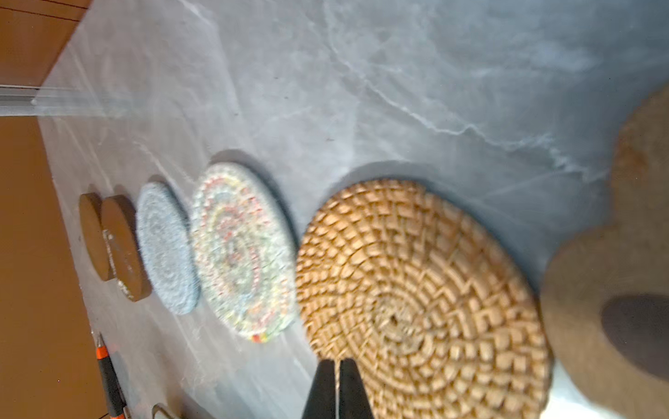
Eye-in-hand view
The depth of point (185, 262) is 24.5 centimetres.
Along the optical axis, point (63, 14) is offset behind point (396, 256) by 23.7 centimetres.
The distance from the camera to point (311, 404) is 7.6 centimetres.
